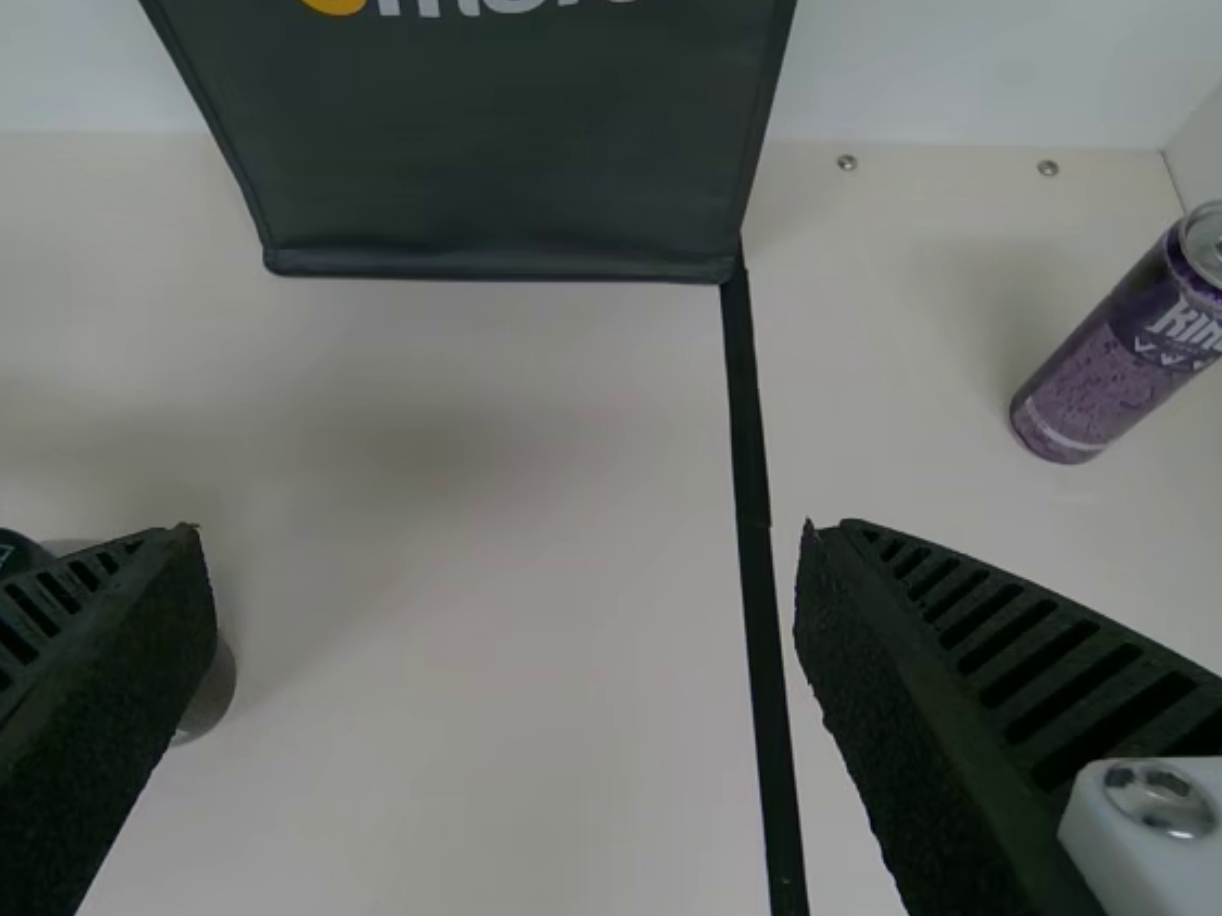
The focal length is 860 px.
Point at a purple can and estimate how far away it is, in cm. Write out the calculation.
Location: (1184, 309)
Endpoints: (1109, 296), (1190, 377)
Span in pixels = sqrt((1190 - 1109)^2 + (377 - 296)^2) = 115 px
True span: about 5.3 cm
Depth = focal length * true span / span in pixels = 860 * 5.3 / 115 = 39.6 cm
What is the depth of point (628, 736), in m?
0.423
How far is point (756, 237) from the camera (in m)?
0.561
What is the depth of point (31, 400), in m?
0.499
